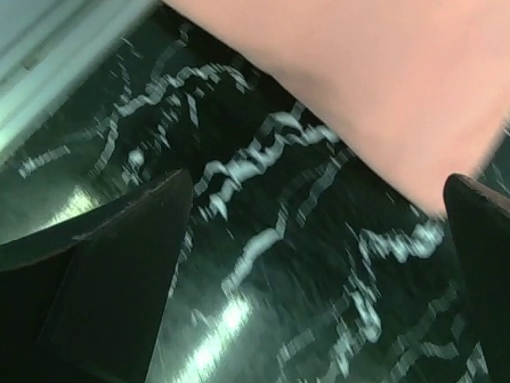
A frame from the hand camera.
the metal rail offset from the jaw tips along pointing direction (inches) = 4.1
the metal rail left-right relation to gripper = left
